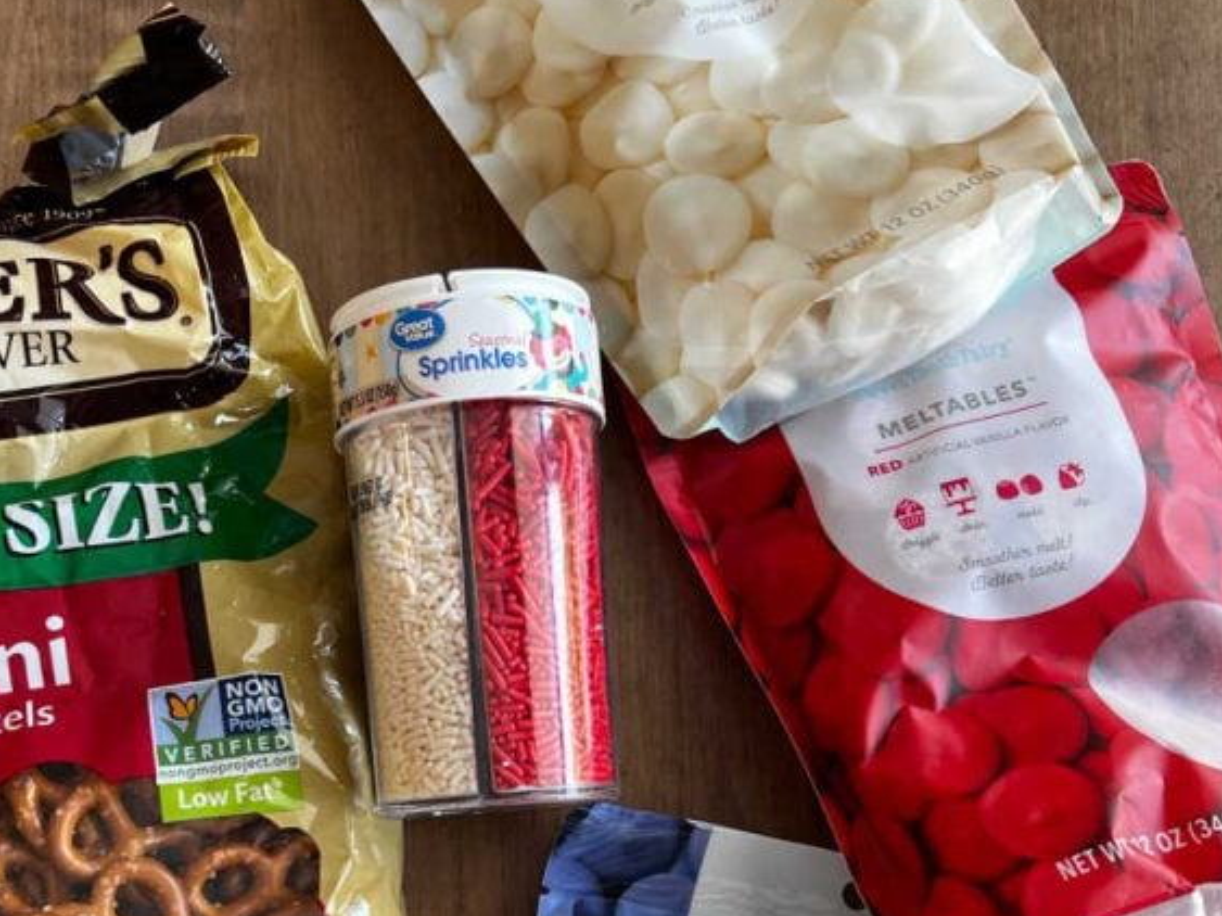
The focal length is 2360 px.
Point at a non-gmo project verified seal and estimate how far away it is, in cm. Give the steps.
Location: (224, 745)
Edges: (150, 717), (302, 775)
Apparent size = sqrt((302 - 150)^2 + (775 - 717)^2) = 163 px
Physical size ≈ 3.9 cm
Distance from the camera = focal length * physical size / apparent size = 2360 * 3.9 / 163 = 56.5 cm
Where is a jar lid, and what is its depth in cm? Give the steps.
Location: (463, 346)
Edges: (333, 354), (595, 335)
Apparent size = sqrt((595 - 333)^2 + (354 - 335)^2) = 263 px
Physical size ≈ 6.0 cm
Distance from the camera = focal length * physical size / apparent size = 2360 * 6.0 / 263 = 53.8 cm
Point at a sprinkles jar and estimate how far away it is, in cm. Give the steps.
Location: (474, 539)
Edges: (461, 276), (493, 802)
Apparent size = sqrt((493 - 461)^2 + (802 - 276)^2) = 527 px
Physical size ≈ 12.2 cm
Distance from the camera = focal length * physical size / apparent size = 2360 * 12.2 / 527 = 54.6 cm
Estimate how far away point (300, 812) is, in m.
0.573
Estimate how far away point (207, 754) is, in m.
0.569
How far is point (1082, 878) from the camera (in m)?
0.551
